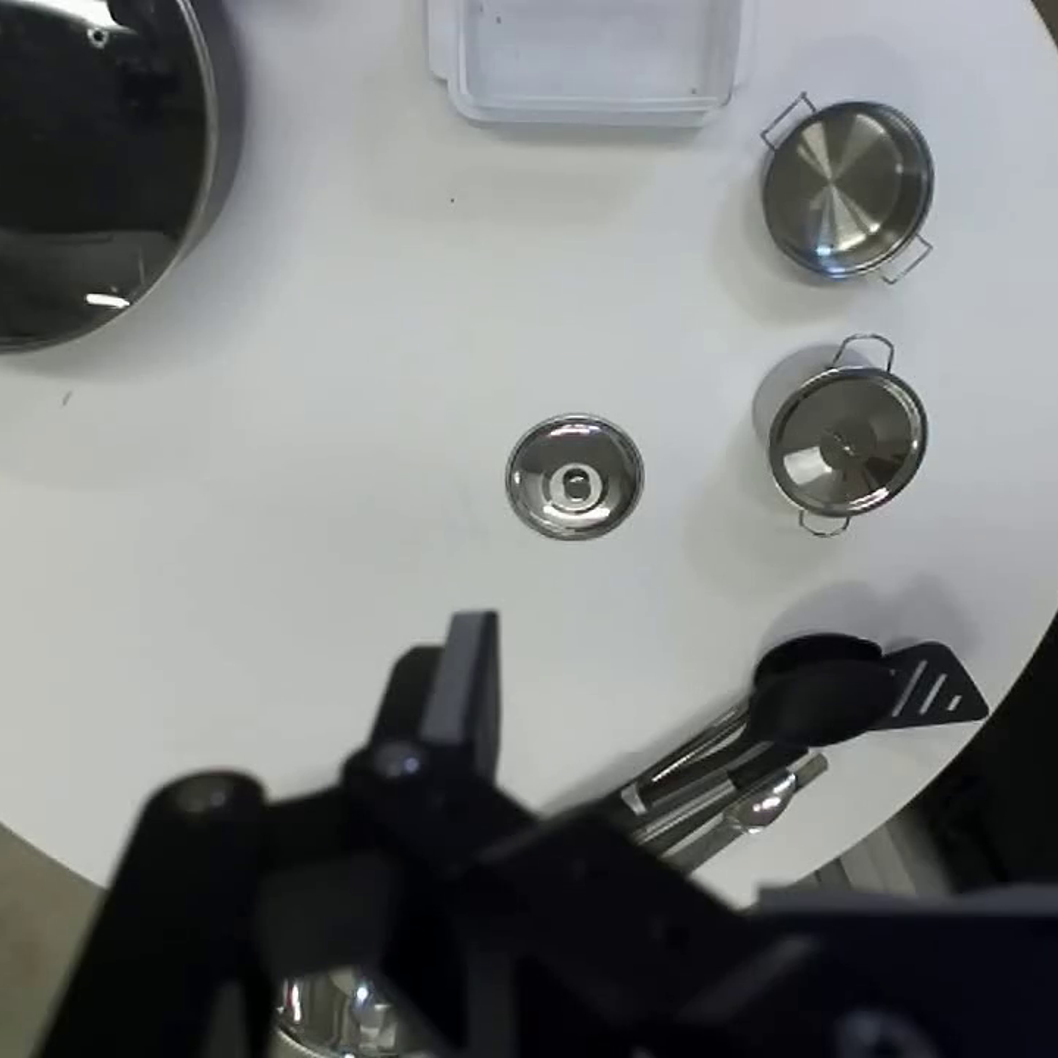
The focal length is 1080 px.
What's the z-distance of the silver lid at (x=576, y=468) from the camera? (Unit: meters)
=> 0.724 m
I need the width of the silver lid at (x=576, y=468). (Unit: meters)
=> 0.091 m
